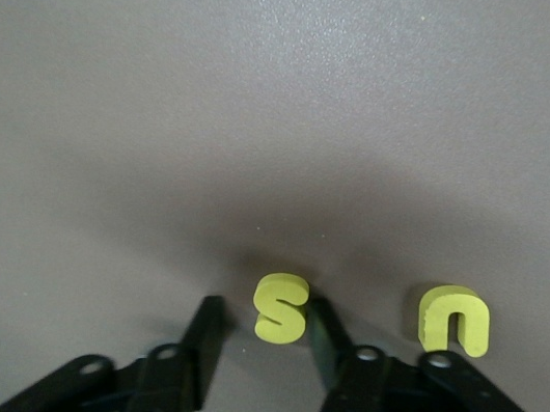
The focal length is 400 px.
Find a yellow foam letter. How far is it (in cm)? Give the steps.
Location: (445, 300)
Edges: (419, 321), (489, 321)
Apparent size = 489 − 419 = 70 px
True size ≈ 2.5 cm
Distance = focal length × true size ÷ apparent size = 400 × 2.5 ÷ 70 = 14.3 cm
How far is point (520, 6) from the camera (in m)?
0.137
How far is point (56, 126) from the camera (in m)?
0.150
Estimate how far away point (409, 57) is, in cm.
14.1
